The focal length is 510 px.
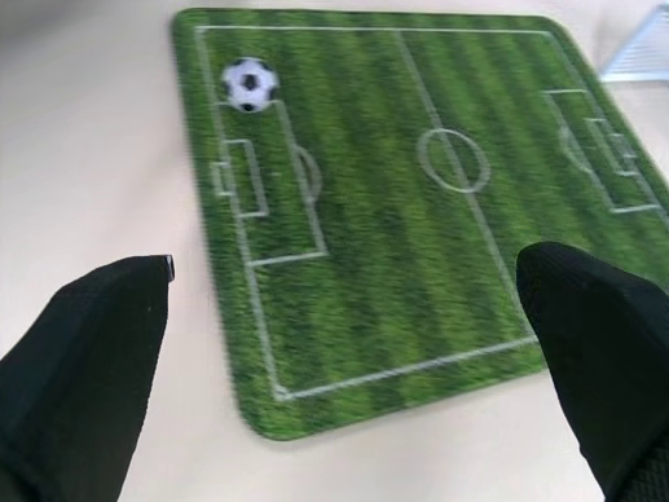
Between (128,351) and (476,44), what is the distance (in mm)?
271

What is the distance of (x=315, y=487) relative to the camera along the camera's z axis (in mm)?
165

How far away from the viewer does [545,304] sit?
9.2 cm

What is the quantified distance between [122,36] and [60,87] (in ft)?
0.132

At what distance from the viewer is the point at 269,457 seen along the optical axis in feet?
0.543

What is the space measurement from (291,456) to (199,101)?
14.9cm

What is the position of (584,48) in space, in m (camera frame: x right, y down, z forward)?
(0.158, -0.128, 0.316)

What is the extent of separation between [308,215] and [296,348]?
0.055m

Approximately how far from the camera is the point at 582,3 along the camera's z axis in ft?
1.120

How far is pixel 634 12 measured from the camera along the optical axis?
35.4 cm

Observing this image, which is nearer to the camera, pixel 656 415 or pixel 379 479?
pixel 656 415

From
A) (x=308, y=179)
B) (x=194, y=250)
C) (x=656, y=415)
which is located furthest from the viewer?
(x=308, y=179)

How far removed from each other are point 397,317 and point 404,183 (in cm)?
6.4

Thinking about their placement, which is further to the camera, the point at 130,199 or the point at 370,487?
the point at 130,199

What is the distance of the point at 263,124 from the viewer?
0.223m

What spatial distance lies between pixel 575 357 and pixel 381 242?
12.8 centimetres

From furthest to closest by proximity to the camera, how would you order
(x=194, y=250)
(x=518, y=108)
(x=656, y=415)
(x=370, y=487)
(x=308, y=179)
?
(x=518, y=108)
(x=308, y=179)
(x=194, y=250)
(x=370, y=487)
(x=656, y=415)

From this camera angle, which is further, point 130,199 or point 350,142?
point 350,142

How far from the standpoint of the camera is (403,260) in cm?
20.8

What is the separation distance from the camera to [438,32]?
28.4 cm

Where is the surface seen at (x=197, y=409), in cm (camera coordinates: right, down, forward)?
(-4.5, 5.1, 16.7)

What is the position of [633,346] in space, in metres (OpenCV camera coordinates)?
(0.041, 0.013, 0.071)

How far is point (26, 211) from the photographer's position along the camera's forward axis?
0.182 meters
